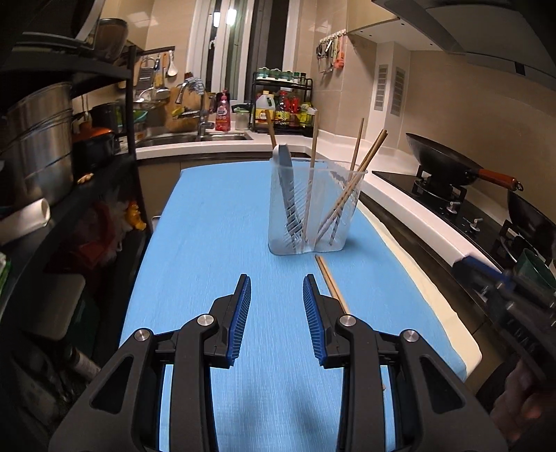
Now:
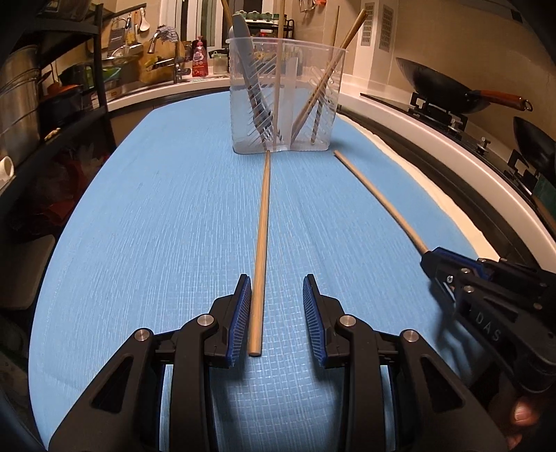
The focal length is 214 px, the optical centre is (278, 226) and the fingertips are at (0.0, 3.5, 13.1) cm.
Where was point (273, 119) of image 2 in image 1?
[302, 227]
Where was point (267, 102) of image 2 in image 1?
[298, 213]
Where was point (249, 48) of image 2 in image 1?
[291, 176]
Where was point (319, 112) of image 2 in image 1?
[337, 222]
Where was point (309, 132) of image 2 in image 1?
[328, 236]
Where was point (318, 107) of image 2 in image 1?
[337, 219]
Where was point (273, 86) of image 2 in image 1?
[305, 201]
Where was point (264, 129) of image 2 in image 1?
[294, 233]
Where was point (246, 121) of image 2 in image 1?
[281, 228]
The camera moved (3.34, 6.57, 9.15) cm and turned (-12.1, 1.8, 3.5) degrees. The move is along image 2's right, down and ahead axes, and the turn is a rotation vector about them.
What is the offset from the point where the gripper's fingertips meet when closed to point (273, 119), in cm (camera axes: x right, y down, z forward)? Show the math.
Same point in image 1: (302, 227)
Lens distortion: too large to triangulate
Depth ≈ 25.0 cm
Right of the camera ≈ -0.6 cm
Down from the camera ≈ -13.6 cm
Offset = (right, down, depth) − fingertips = (-0.6, -13.6, 25.0) − (0.0, 3.5, 13.1) = (-0.6, -17.1, 11.9) cm
Between the fingers? no
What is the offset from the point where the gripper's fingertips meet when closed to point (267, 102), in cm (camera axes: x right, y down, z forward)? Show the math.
Same point in image 1: (298, 213)
Lens distortion: too large to triangulate
Depth ≈ 23.2 cm
Right of the camera ≈ -1.4 cm
Down from the camera ≈ -15.3 cm
Offset = (right, down, depth) − fingertips = (-1.4, -15.3, 23.2) − (0.0, 3.5, 13.1) = (-1.4, -18.8, 10.1) cm
Between the fingers? no
